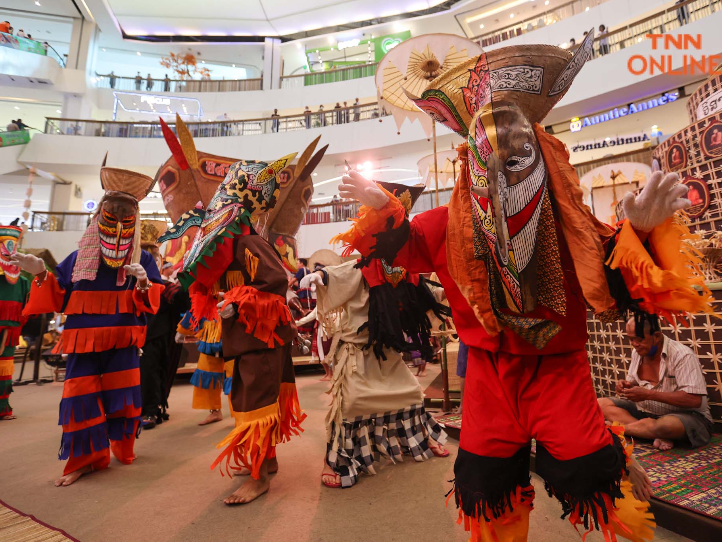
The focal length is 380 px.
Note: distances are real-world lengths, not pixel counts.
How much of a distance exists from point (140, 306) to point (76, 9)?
64.1 ft

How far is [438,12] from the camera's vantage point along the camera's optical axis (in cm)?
1529

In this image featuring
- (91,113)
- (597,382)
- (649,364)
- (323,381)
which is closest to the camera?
(649,364)

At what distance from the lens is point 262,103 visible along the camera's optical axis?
1619 cm

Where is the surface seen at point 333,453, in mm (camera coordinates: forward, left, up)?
(2308, 166, -1094)

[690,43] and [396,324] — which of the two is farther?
[690,43]

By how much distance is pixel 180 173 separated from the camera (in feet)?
8.79

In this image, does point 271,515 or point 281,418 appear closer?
point 271,515

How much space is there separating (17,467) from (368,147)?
1243 centimetres

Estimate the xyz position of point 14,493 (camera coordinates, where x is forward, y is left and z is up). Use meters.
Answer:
(2.09, 1.92, -1.23)

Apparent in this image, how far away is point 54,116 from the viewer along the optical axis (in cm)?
1621

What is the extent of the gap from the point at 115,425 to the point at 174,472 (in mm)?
506

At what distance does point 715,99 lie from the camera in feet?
11.2

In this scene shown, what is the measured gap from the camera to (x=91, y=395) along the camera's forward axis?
2.32 metres

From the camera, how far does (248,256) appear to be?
82.7 inches

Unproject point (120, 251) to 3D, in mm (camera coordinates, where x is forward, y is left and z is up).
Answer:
(2487, 1580, 127)

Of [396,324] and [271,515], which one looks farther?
[396,324]

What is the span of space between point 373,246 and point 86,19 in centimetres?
2132

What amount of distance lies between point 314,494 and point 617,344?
8.96 feet

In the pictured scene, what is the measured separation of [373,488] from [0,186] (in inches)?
748

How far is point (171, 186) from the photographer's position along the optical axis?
2.66m

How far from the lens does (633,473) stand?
45.4 inches

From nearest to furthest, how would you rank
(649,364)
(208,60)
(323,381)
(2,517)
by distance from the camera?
(2,517), (649,364), (323,381), (208,60)
